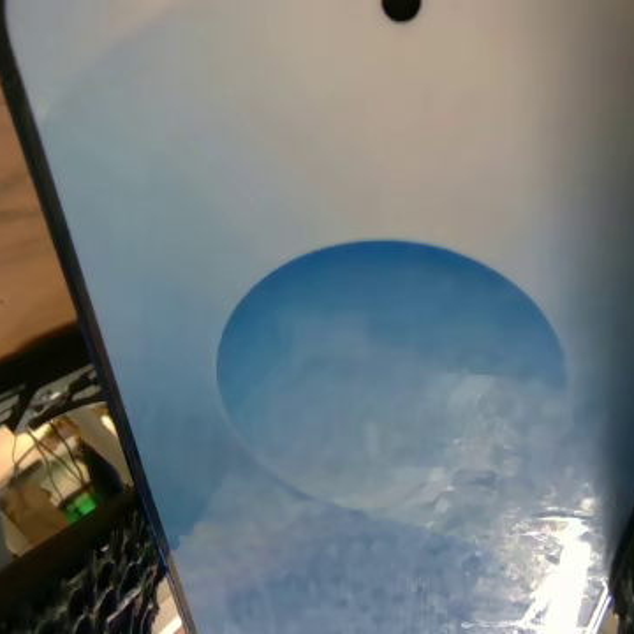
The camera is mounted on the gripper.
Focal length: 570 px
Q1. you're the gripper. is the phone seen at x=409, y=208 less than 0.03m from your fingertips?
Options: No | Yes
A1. No

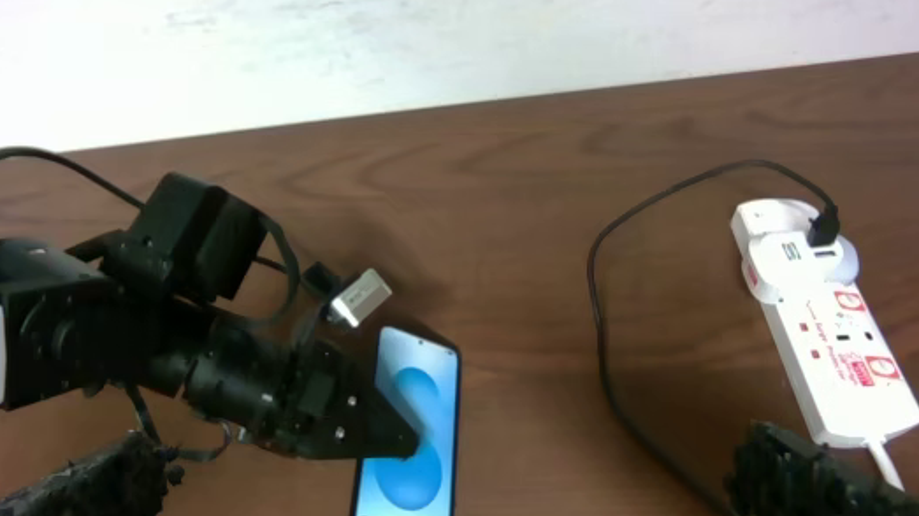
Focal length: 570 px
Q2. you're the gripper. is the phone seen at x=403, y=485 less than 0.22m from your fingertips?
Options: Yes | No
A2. No

